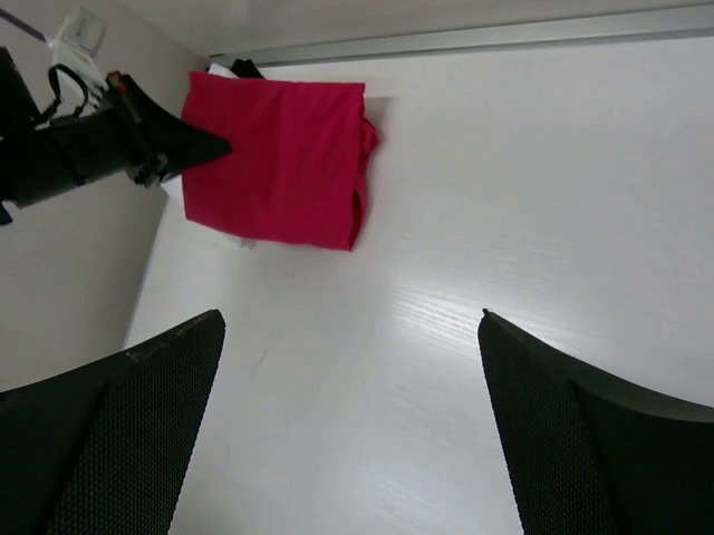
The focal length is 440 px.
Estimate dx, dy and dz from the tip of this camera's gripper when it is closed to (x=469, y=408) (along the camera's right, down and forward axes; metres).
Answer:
(0.099, 0.113, 0.251)

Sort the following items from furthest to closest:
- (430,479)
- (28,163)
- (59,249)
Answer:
(59,249)
(430,479)
(28,163)

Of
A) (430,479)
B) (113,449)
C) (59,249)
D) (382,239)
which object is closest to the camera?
(113,449)

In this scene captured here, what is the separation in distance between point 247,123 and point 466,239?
0.901ft

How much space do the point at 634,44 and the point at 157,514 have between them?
472 millimetres

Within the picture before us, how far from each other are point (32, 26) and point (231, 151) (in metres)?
0.383

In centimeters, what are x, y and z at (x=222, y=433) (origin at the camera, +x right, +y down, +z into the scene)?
(-18.8, 22.0, 56.7)

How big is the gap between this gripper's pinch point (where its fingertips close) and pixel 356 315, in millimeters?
340

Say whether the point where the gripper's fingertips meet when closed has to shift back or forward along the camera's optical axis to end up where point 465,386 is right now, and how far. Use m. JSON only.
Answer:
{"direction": "forward", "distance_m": 0.257}

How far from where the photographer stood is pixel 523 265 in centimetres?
39.8

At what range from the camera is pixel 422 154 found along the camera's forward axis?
1.575 feet

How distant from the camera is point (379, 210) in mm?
497

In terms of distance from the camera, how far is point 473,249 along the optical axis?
42.7 cm

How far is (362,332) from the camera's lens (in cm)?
47.9

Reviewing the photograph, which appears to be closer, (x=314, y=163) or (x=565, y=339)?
(x=565, y=339)

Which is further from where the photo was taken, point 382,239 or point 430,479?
point 382,239

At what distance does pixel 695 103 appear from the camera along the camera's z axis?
0.347 metres

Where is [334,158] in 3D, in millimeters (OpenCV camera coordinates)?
(-38, -121, 501)

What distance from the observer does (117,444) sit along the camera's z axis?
8.7 cm

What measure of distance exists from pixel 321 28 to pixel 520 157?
332 millimetres

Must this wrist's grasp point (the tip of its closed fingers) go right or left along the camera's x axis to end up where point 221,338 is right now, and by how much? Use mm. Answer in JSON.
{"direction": "left", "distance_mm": 44}

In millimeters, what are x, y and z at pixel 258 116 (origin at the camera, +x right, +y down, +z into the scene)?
(-122, -166, 491)

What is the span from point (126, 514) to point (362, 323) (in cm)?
39.3

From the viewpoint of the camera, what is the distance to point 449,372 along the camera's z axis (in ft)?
1.369

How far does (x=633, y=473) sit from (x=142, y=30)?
86.4 cm

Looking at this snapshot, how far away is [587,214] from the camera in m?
0.376

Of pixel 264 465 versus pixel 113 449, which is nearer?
pixel 113 449
